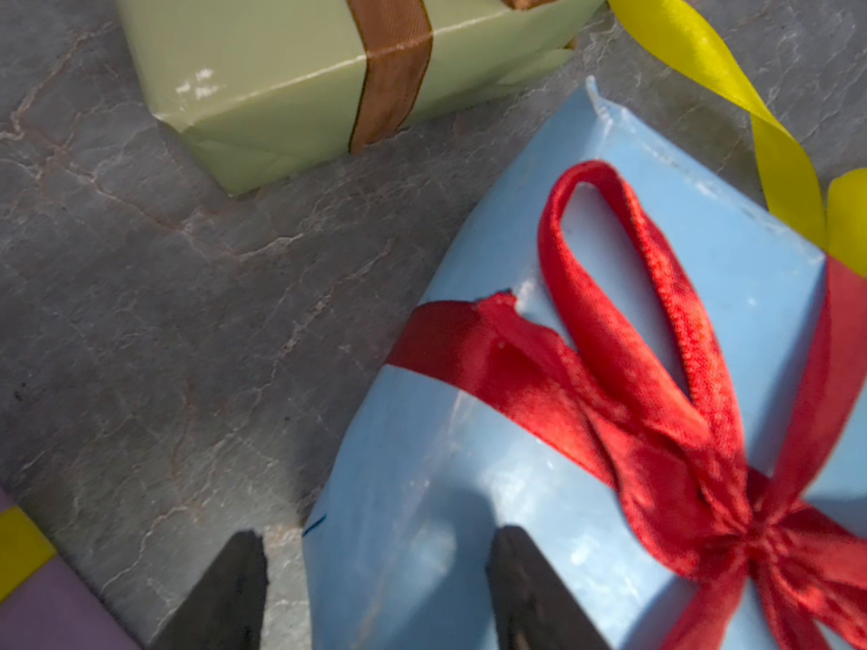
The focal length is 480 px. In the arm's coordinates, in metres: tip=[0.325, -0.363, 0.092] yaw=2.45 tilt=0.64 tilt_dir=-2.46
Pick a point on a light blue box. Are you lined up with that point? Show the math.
Light blue box: pixel (440, 472)
Spot straight below the gripper: (367, 558)
Error right in the picture ≈ 0.012 m
Error up in the picture ≈ 0.017 m
Picture right, in the arm's axes = (cos(yaw), sin(yaw)) = (cos(2.45), sin(2.45)) = (-0.770, 0.638)
Picture up, in the arm's axes = (-sin(yaw), cos(yaw)) = (-0.638, -0.770)
Move = error right · picture right + error up · picture up = 0.012 · (-0.770, 0.638) + 0.017 · (-0.638, -0.770) = (-0.020, -0.005) m
Target = tip + move = (0.325, -0.363) + (-0.020, -0.005) = (0.305, -0.368) m
Length of the move = √((-0.020)² + (-0.005)²) = 0.021 m
Lined up (within 0.02 m)? 0.021 ≥ 0.02, so no
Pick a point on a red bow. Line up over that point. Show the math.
Red bow: pixel (727, 526)
Spot straight below the gripper: (367, 558)
Error right in the picture ≈ 0.065 m
Error up in the picture ≈ 0.007 m
Picture right, in the arm's axes = (cos(yaw), sin(yaw)) = (cos(2.45), sin(2.45)) = (-0.770, 0.638)
Picture up, in the arm's axes = (-sin(yaw), cos(yaw)) = (-0.638, -0.770)
Move = error right · picture right + error up · picture up = 0.065 · (-0.770, 0.638) + 0.007 · (-0.638, -0.770) = (-0.055, 0.036) m
Target = tip + move = (0.325, -0.363) + (-0.055, 0.036) = (0.270, -0.327) m
Length of the move = √((-0.055)² + 0.036²) = 0.066 m
Lined up before moving (within 0.02 m)? 0.066 ≥ 0.02, so no
